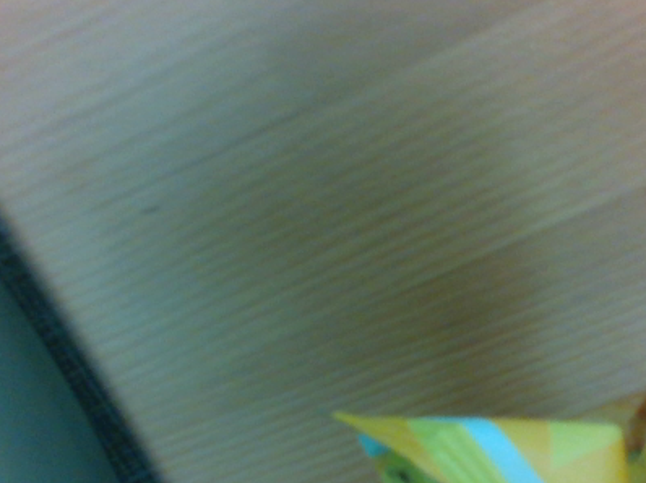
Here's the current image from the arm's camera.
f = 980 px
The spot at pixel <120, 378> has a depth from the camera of 260 millimeters.
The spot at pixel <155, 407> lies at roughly 262 millimeters from the camera.
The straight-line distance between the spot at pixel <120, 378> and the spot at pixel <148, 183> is 53 millimeters.
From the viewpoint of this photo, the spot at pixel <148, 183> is 253 millimeters away.
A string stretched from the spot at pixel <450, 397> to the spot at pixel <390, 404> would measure 16 millimeters.
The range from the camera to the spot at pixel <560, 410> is 264 millimeters.
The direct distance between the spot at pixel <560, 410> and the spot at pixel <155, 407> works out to 109 millimeters.
